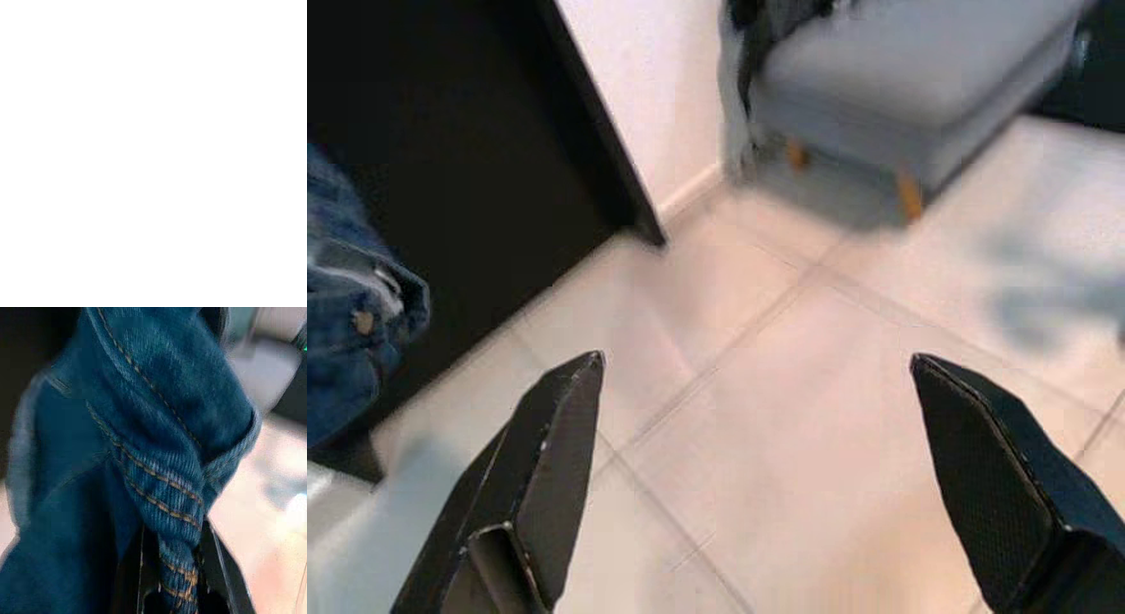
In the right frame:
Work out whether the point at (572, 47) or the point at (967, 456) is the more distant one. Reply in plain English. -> Of the two, the point at (572, 47) and the point at (967, 456), the farther is the point at (572, 47).
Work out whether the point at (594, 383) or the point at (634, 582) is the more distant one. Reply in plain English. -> Of the two, the point at (594, 383) and the point at (634, 582), the farther is the point at (634, 582).
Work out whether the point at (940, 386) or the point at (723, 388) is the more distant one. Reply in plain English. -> Of the two, the point at (940, 386) and the point at (723, 388), the farther is the point at (723, 388).
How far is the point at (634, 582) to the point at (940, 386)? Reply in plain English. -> Going straight from the point at (634, 582) to the point at (940, 386) covers 0.868 m.
